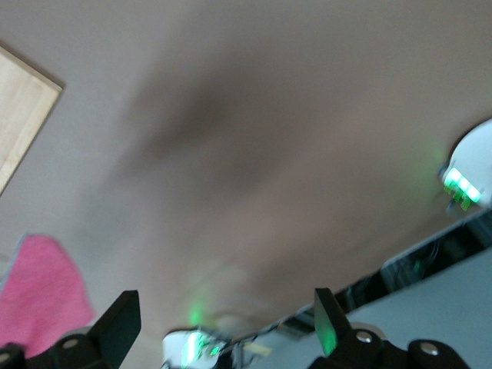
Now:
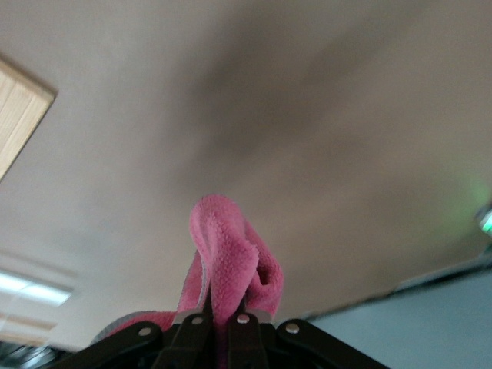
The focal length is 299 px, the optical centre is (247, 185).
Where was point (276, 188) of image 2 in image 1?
[258, 162]
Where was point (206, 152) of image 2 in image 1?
[194, 131]
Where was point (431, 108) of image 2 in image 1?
[376, 71]
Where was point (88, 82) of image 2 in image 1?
[91, 72]
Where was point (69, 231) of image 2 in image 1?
[72, 228]
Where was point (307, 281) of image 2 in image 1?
[300, 265]
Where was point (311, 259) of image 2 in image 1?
[300, 238]
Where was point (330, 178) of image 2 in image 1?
[304, 147]
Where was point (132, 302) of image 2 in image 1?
hidden
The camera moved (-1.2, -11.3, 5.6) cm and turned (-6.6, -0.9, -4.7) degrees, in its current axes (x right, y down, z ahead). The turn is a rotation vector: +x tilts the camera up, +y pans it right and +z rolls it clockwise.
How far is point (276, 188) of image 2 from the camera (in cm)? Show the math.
Match in image 1: (258, 162)
Lens distortion: small
Corrected for the turn = (258, 162) rotated by (6.6, 0.9, 4.7) degrees = (266, 128)
Disparity in y = 128 - 188 = -60 px
Pixels from centre = 128 - 185 = -57 px
Depth = (focal length * move down - pixels from centre * move ahead) / disparity = (299 * (-11.3) - (-57) * 5.6) / (-60) = (-3378.7 - (-319.2)) / (-60) = -3059.5 / (-60) = 51.0 cm
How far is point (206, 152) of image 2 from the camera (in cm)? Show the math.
Match in image 1: (194, 131)
Lens distortion: small
Corrected for the turn = (194, 131) rotated by (6.6, 0.9, 4.7) degrees = (204, 91)
Disparity in y = 91 - 152 = -61 px
Pixels from centre = 91 - 185 = -94 px
Depth = (focal length * move down - pixels from centre * move ahead) / disparity = (299 * (-11.3) - (-94) * 5.6) / (-61) = (-3378.7 - (-526.4)) / (-61) = -2852.3 / (-61) = 46.8 cm
